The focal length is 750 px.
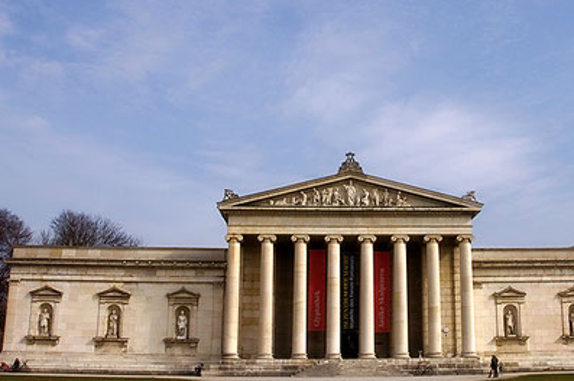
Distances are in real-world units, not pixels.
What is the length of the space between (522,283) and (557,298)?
3.01m

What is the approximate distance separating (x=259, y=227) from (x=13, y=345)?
21.7 metres

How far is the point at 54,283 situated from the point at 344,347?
78.4 feet

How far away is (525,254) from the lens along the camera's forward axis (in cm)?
6176

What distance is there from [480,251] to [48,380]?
35594 mm

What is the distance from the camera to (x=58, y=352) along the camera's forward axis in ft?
200

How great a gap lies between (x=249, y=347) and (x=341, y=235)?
1129cm

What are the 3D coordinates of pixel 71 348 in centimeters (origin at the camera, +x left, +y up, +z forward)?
(1692, -1249, 6118)

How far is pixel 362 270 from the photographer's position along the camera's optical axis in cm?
5738

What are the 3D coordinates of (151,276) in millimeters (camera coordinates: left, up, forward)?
(10976, -6984, 62365)

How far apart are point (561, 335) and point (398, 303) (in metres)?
14.5

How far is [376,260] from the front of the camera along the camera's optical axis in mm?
58811

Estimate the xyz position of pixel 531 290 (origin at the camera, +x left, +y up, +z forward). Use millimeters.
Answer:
(-19986, -8247, 60714)

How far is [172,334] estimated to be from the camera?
61.6 metres

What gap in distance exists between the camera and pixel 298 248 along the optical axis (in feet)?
190

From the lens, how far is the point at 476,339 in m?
60.1

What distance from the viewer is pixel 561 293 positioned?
60.5 metres

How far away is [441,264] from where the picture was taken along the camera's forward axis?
60163 mm
